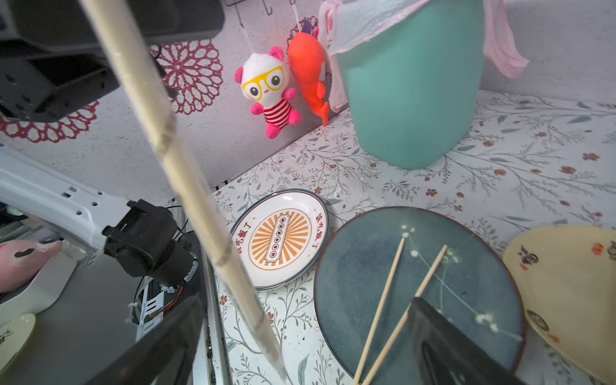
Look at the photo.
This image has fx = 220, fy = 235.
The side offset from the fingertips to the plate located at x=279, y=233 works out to 2.0 inches to the left.
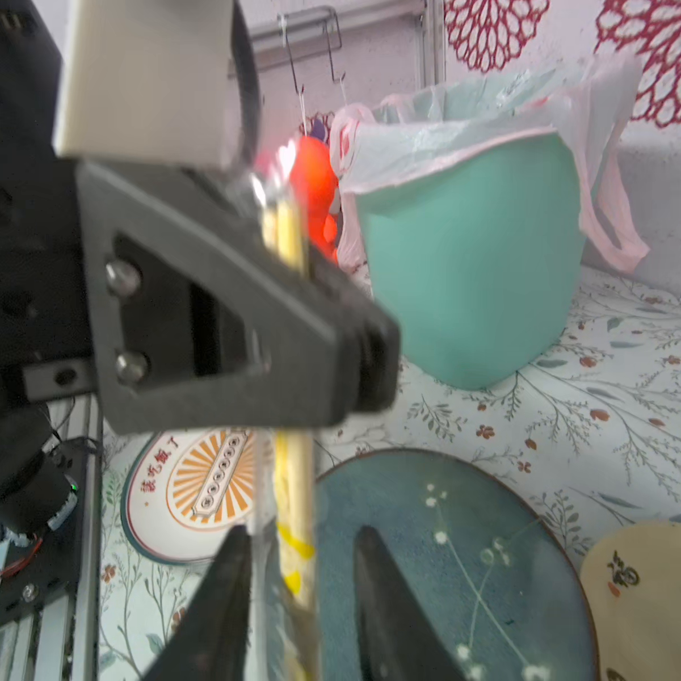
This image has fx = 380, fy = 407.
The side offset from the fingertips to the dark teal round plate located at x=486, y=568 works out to 5.2 inches to the right.
